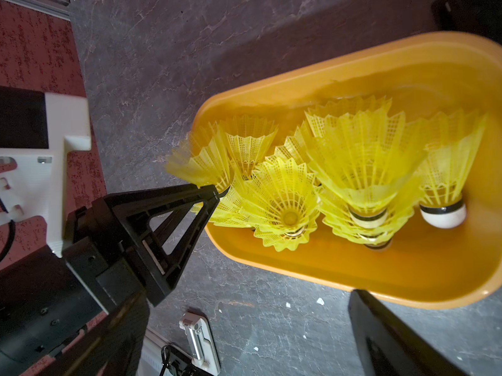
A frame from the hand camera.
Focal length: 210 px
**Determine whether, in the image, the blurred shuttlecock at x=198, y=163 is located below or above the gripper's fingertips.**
above

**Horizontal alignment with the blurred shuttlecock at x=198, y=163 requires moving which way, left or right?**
left

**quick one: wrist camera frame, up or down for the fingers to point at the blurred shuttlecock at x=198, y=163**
up

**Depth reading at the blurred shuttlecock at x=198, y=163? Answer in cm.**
approximately 20.4 centimetres

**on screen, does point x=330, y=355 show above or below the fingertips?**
below

